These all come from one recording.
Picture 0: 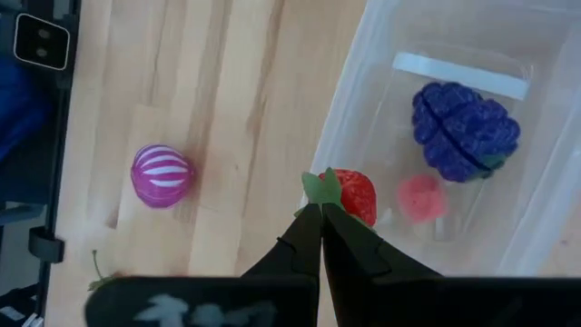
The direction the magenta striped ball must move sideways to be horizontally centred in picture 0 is right.
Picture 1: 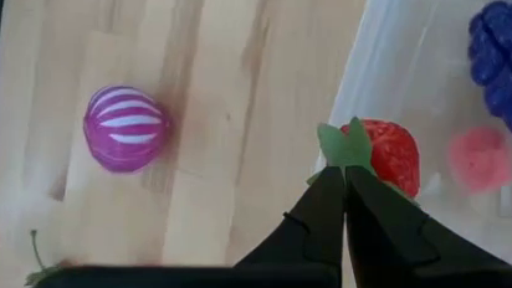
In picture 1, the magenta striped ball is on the left.
